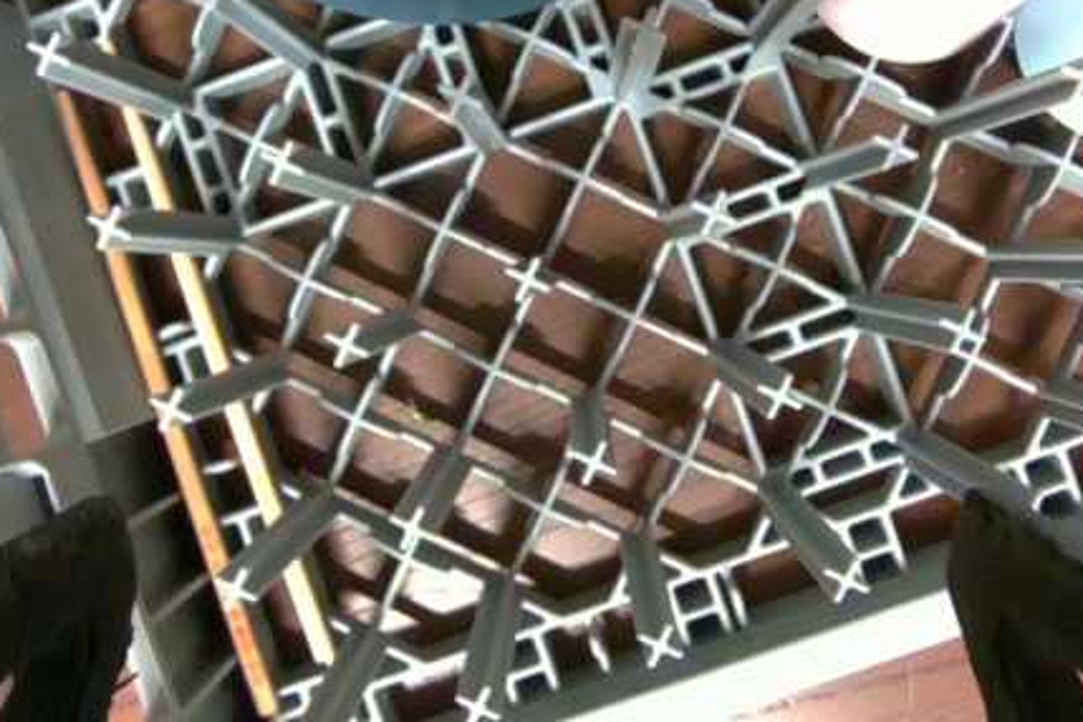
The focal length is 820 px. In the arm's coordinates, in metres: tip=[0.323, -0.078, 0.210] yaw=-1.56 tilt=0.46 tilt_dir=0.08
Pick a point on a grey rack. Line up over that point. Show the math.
Grey rack: at (607, 319)
Spot straight below the gripper: (567, 372)
Gap right in the image ≈ 0.015 m
Gap up in the image ≈ 0.021 m
Image right, in the arm's axes = (cos(yaw), sin(yaw)) = (cos(-1.56), sin(-1.56)) = (0.011, -1.000)
Image up, in the arm's axes = (-sin(yaw), cos(yaw)) = (1.000, 0.011)
Move = gap right × image right + gap up × image up = 0.015 × (0.011, -1.000) + 0.021 × (1.000, 0.011) = (0.021, -0.015) m
New position = tip + move = (0.323, -0.078) + (0.021, -0.015) = (0.344, -0.093) m
Length of the move = √(0.021² + (-0.015)²) = 0.026 m
Lined up to begin with (within 0.02 m)? 0.026 ≥ 0.02, so no
